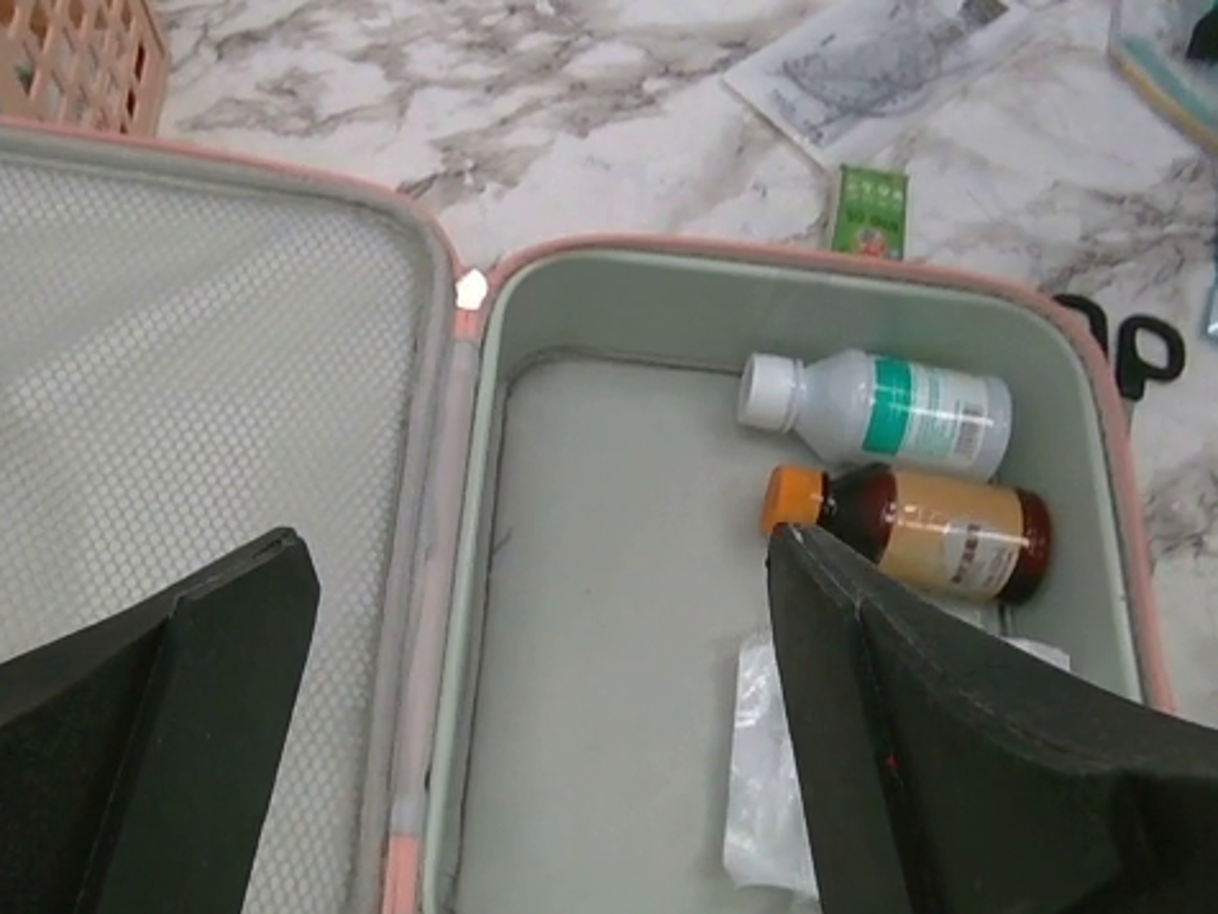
length of the white bottle at x=866, y=408 = 10.2 cm.
depth reading for the scissors = 45.3 cm.
grip width for the white bottle at x=866, y=408 = 3.9 cm.
